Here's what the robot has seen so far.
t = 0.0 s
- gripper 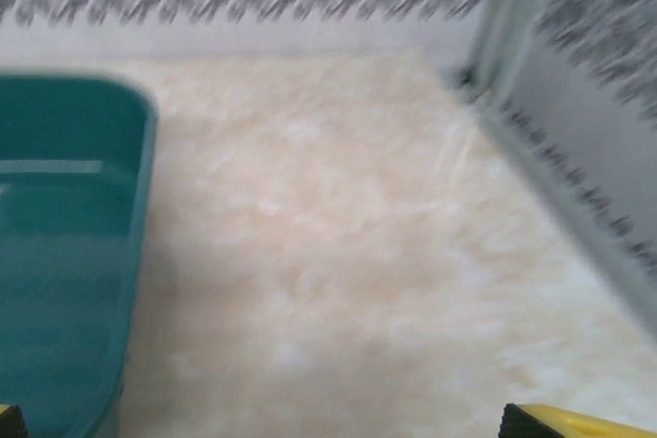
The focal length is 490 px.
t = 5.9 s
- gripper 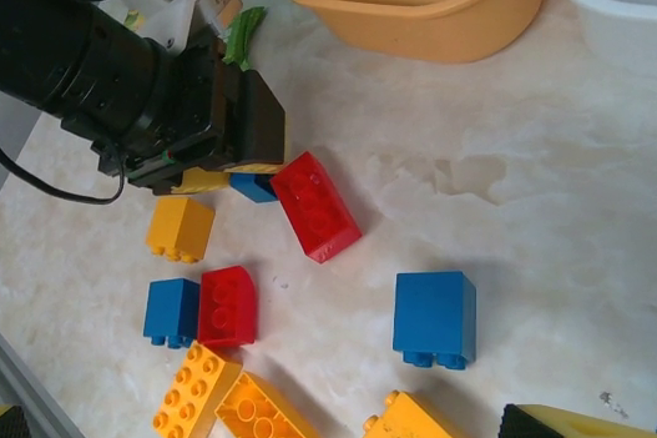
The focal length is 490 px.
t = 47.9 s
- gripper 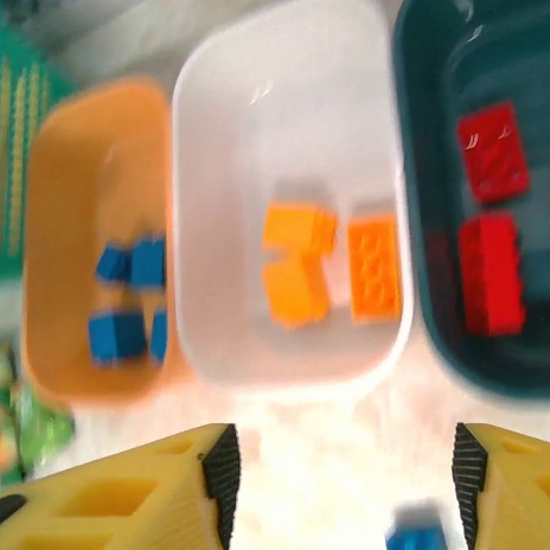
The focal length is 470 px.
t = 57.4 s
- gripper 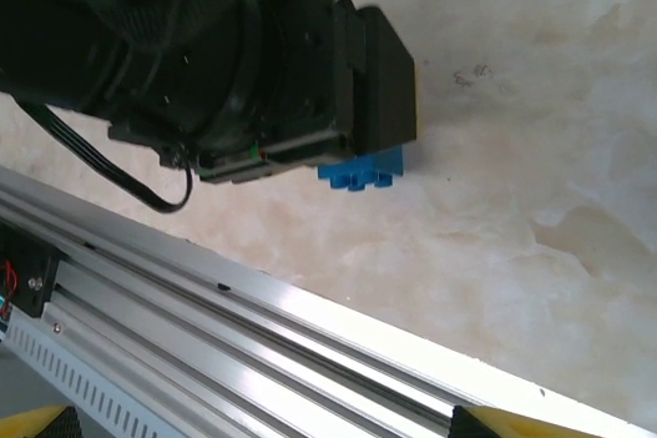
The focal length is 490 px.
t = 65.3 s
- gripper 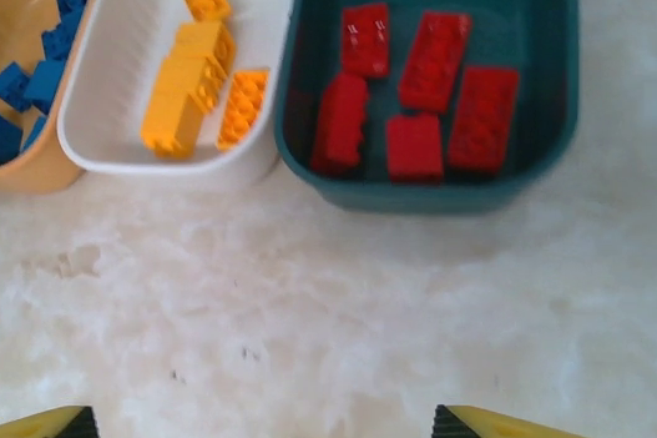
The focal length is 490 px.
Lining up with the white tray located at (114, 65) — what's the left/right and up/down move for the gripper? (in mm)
120 left; 31 up

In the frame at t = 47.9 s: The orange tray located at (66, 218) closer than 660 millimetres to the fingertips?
Yep

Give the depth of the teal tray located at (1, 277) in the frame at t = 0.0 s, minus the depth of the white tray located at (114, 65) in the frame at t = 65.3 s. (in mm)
-138

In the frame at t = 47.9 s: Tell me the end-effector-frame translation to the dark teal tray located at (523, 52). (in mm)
113 right; 69 up; 253 forward

